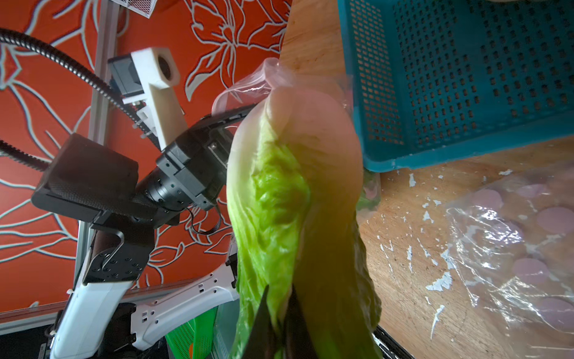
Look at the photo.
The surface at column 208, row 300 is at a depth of 404mm.
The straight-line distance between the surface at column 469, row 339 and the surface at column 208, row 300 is 407mm.
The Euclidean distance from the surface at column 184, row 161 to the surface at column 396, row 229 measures 332mm.
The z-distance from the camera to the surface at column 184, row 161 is 182mm.
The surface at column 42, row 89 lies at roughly 416mm from the camera.
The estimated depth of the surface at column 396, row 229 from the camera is 351mm.
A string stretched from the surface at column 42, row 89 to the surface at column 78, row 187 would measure 430mm.
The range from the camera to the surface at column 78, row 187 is 190mm.
